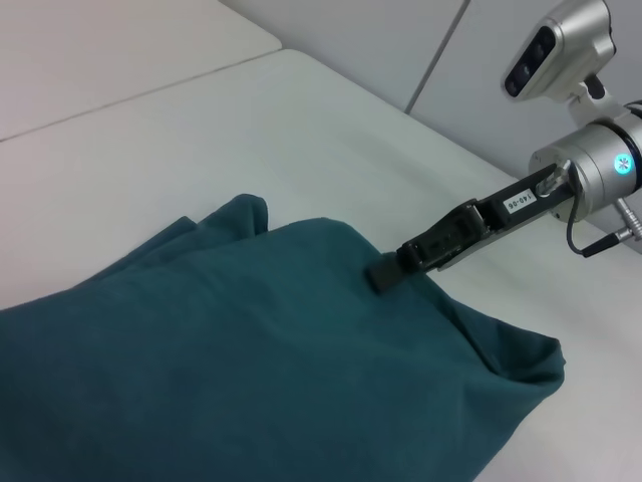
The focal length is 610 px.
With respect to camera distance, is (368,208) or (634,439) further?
(368,208)

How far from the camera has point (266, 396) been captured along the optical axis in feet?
1.155

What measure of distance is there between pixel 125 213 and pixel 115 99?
6.18 inches

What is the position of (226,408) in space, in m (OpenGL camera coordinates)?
(-0.048, -0.090, -0.335)

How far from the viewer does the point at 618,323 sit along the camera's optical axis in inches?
23.15

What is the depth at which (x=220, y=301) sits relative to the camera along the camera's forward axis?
0.395m

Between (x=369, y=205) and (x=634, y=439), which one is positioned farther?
(x=369, y=205)

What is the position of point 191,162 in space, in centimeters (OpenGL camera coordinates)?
(-10.2, 6.9, -50.9)

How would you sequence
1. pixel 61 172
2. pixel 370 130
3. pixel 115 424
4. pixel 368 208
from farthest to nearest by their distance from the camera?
pixel 370 130, pixel 368 208, pixel 61 172, pixel 115 424

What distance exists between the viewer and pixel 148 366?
33.5cm

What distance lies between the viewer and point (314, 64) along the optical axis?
797 mm

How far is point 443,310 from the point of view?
1.554 ft

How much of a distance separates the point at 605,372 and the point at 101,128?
460 mm

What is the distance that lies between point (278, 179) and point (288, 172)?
0.020m

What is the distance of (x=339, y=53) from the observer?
2.638ft

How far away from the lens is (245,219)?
46.6cm

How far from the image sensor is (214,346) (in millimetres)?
364

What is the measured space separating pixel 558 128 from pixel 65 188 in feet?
1.862

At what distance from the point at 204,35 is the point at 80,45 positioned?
0.175 meters

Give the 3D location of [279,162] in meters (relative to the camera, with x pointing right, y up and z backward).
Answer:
(-0.032, 0.077, -0.568)

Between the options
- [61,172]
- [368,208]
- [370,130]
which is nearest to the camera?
[61,172]

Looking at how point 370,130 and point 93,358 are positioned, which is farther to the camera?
point 370,130

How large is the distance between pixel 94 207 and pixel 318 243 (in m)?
0.167
